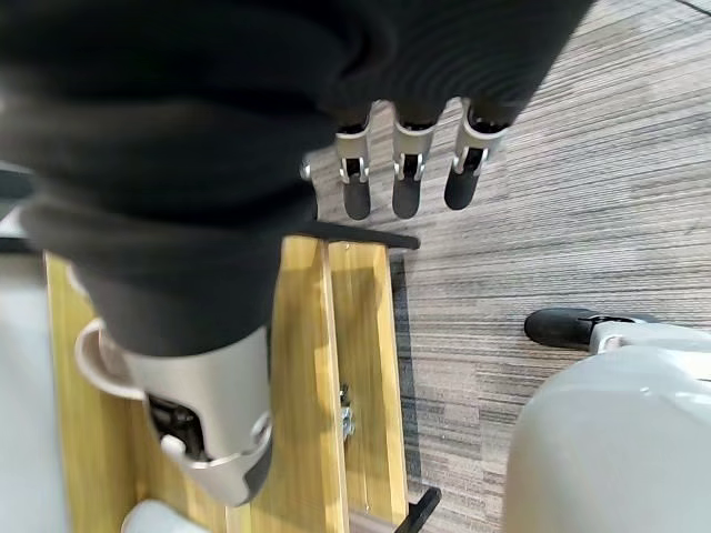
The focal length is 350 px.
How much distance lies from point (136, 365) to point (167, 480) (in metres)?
0.488

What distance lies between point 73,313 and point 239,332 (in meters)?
0.474

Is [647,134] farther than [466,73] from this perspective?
Yes

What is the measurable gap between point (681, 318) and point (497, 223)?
0.944 feet

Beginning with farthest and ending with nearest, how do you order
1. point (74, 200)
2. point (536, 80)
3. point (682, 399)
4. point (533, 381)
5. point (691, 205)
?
point (533, 381) → point (691, 205) → point (682, 399) → point (536, 80) → point (74, 200)

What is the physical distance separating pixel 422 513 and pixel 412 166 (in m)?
0.685

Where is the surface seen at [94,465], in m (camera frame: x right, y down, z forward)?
(-0.304, 0.229, 0.431)

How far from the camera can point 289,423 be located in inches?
20.62

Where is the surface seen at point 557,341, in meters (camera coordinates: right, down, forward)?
(0.344, 0.094, 0.552)

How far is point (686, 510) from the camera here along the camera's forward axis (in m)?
0.114

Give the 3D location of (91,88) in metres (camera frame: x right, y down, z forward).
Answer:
(-0.029, -0.023, 0.040)

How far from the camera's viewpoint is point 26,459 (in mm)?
406

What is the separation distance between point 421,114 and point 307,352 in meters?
0.425

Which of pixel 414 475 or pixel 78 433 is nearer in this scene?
pixel 78 433

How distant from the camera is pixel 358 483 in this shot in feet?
2.187

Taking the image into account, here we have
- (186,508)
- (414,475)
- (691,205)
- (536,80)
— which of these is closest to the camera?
(536,80)

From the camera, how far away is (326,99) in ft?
0.190

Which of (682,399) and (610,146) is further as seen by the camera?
(610,146)

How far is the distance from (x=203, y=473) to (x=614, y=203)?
655 millimetres

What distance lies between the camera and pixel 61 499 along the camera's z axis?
1.407 feet

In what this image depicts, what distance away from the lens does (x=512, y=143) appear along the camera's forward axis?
1.981 feet

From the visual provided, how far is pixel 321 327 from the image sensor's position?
491mm

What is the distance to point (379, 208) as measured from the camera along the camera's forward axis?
2.494 ft
